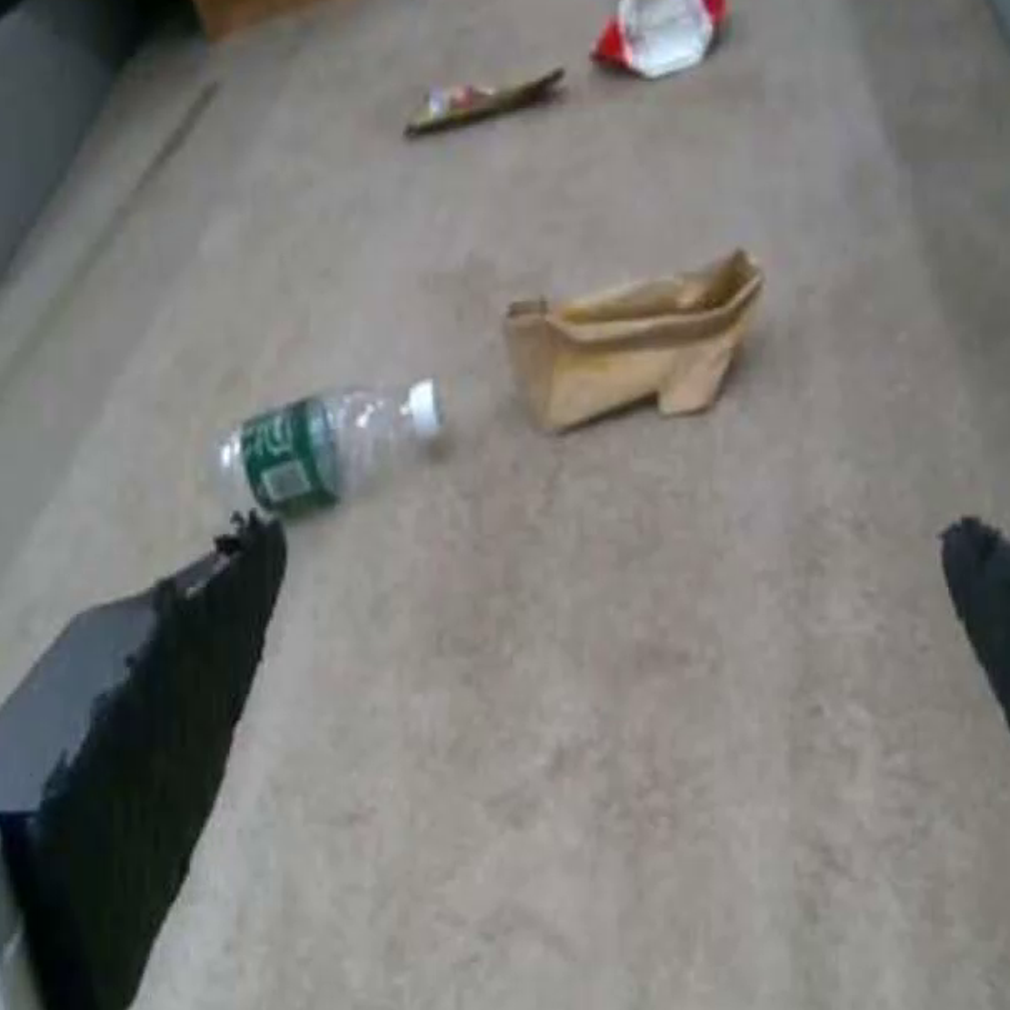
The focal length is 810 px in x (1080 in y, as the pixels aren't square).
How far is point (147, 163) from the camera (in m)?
1.234
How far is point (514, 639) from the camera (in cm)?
51.6
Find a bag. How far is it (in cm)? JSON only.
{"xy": [633, 348], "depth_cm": 59.4}
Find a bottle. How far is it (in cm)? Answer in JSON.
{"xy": [325, 446], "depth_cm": 61.6}
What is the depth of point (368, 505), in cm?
63.1
